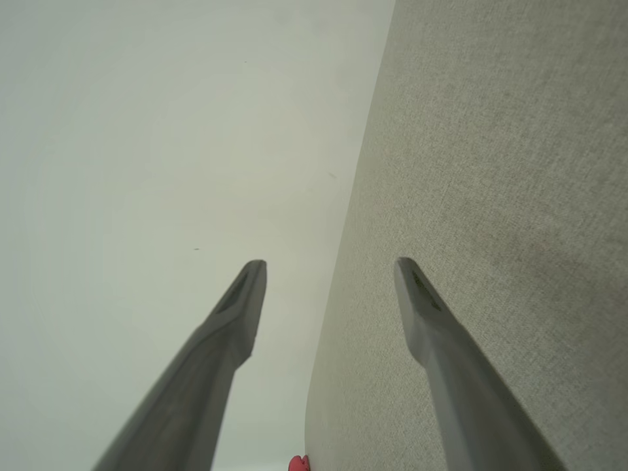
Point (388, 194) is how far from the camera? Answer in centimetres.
28.8

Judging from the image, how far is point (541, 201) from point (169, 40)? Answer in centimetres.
57.5

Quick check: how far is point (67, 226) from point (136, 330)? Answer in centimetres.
28.9

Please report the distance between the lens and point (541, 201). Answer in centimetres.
13.1

